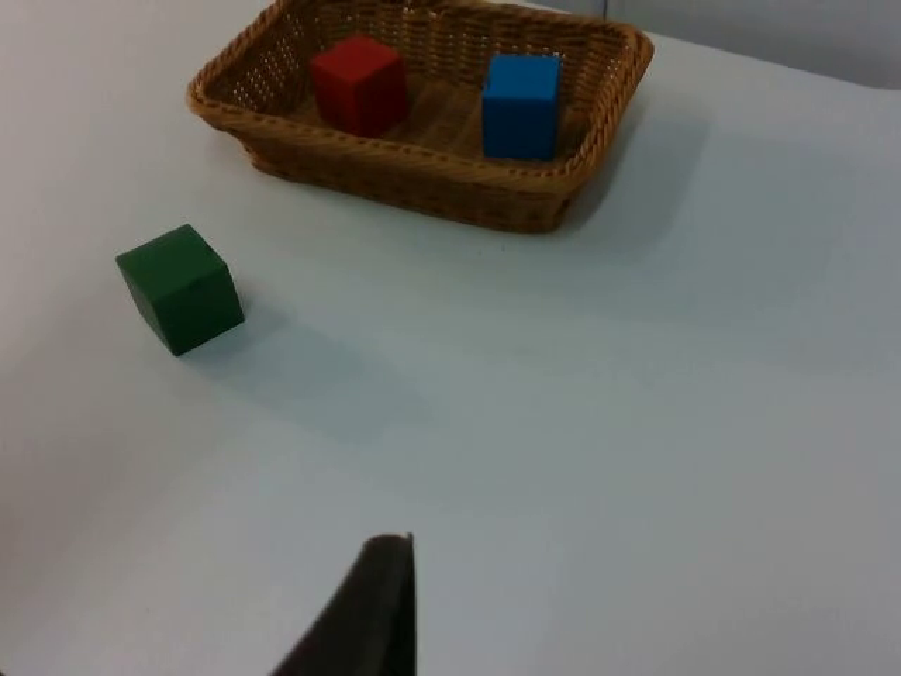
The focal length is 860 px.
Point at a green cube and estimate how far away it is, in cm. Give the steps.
Position in the image: (179, 289)
Edge pixels: (158, 236), (208, 340)
Span in the image = √((208 − 158)² + (340 − 236)²) = 115 px
True span ≈ 6.9 cm
Depth = focal length × true span ÷ span in the image = 860 × 6.9 ÷ 115 = 51.6 cm
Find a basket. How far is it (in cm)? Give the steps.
Position in the image: (421, 185)
Edge pixels: (204, 65), (613, 135)
Span in the image = √((613 − 204)² + (135 − 65)²) = 415 px
True span ≈ 29.7 cm
Depth = focal length × true span ÷ span in the image = 860 × 29.7 ÷ 415 = 61.5 cm
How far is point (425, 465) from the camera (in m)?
0.46
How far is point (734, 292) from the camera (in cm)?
53.6
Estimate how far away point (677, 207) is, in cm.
59.0
